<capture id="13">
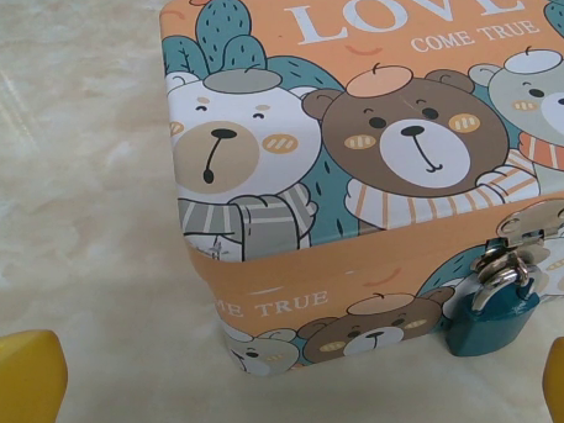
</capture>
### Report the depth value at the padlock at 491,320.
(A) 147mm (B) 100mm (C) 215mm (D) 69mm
A

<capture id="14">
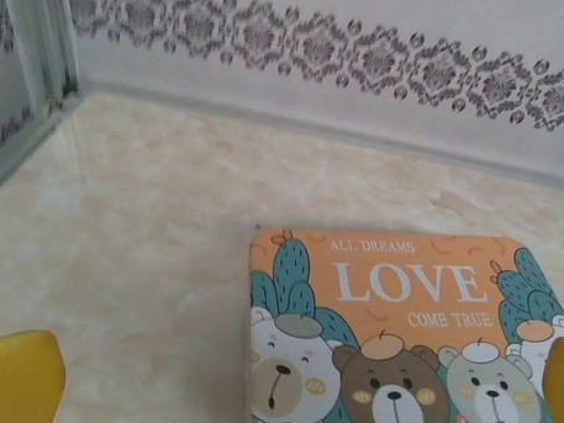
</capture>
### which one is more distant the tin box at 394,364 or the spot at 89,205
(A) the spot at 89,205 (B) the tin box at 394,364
A

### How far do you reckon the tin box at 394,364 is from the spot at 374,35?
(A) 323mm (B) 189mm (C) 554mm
A

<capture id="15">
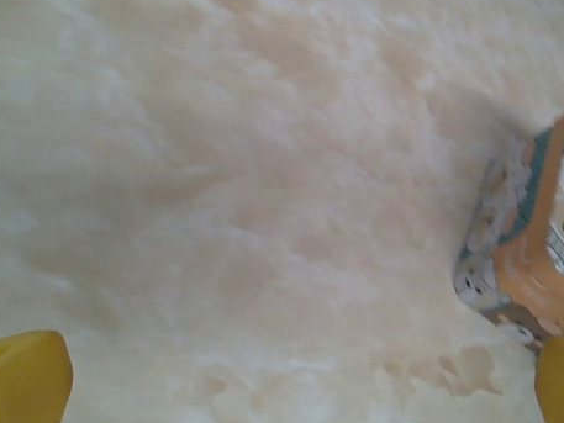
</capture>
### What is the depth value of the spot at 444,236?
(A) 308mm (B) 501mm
A

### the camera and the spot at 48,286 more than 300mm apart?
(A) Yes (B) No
B

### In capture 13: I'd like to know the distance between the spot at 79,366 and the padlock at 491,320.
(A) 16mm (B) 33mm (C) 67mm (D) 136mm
D

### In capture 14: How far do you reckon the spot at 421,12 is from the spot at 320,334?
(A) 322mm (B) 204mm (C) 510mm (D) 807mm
A

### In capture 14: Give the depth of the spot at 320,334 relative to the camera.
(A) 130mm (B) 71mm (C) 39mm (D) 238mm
D

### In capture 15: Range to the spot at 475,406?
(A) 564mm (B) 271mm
B

